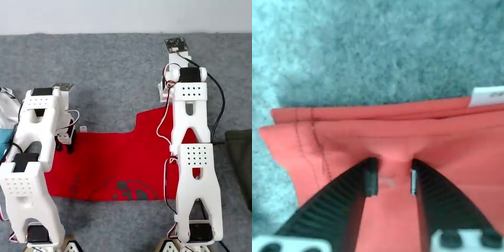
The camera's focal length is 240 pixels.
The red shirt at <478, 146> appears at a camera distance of 12 centimeters.
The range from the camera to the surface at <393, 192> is 13 centimeters.
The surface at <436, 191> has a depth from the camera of 10 centimeters.
